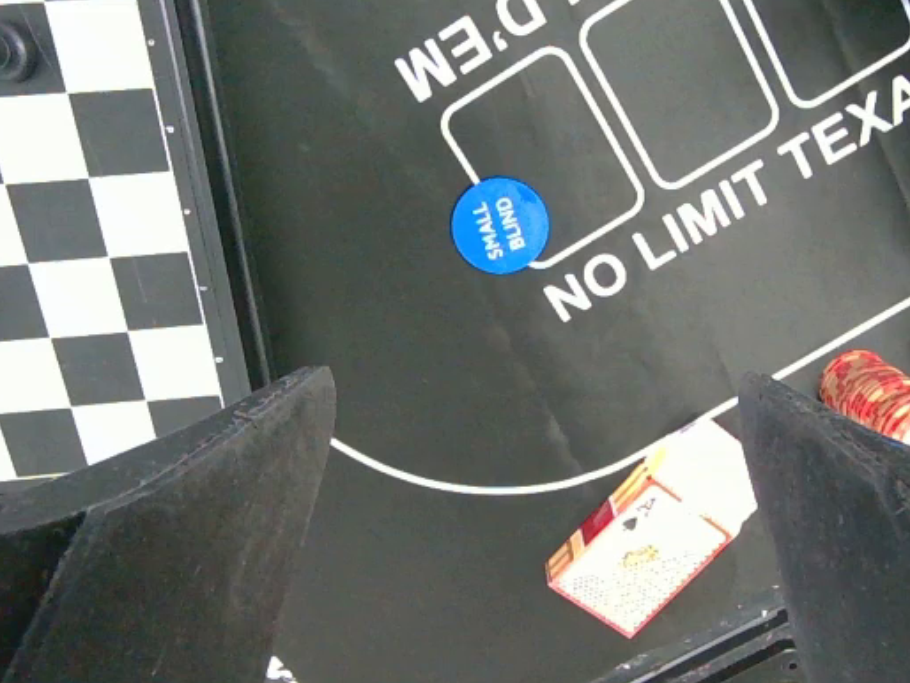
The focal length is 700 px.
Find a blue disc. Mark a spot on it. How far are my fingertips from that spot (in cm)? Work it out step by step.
Where the fingertips would meet: pixel (534, 385), depth: about 14.9 cm
Blue disc: pixel (498, 225), depth: about 35.3 cm
Ahead = object depth - fingertip depth = 35.3 - 14.9 = 20.4 cm
Right of the fingertips: about -2.1 cm
Down from the fingertips: about -5.6 cm
Total distance = sqrt(ahead^2 + right^2 + down^2) = sqrt(20.4^2 + (-2.1)^2 + (-5.6)^2) = 21.3 cm
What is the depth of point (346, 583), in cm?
41.4
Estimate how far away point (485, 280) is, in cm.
36.5
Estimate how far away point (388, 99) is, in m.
0.334
